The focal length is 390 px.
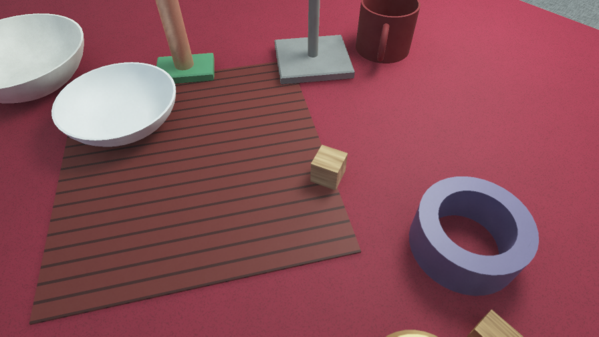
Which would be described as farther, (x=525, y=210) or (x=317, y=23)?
(x=317, y=23)

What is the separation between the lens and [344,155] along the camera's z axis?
46.3 cm

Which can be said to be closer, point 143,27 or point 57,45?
point 57,45

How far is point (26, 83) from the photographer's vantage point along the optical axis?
51.5 centimetres

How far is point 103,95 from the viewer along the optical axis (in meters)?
0.563

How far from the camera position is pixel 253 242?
427 mm

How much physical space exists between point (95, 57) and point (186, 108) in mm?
220

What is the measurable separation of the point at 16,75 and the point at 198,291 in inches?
19.25

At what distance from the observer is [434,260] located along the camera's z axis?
0.381m

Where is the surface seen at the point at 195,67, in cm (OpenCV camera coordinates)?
(-16.0, -15.5, 60.4)

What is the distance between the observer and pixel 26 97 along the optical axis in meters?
0.542

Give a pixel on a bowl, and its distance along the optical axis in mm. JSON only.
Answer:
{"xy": [37, 55], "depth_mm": 638}

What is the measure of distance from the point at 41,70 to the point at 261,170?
1.371 ft

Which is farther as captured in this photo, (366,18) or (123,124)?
(366,18)

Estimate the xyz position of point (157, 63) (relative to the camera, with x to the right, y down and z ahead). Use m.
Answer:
(-0.222, -0.163, 0.611)

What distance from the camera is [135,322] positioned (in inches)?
14.75

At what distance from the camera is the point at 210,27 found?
712mm

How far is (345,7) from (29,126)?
1.874 feet

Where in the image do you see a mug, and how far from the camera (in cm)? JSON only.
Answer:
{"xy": [386, 27], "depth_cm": 57.6}
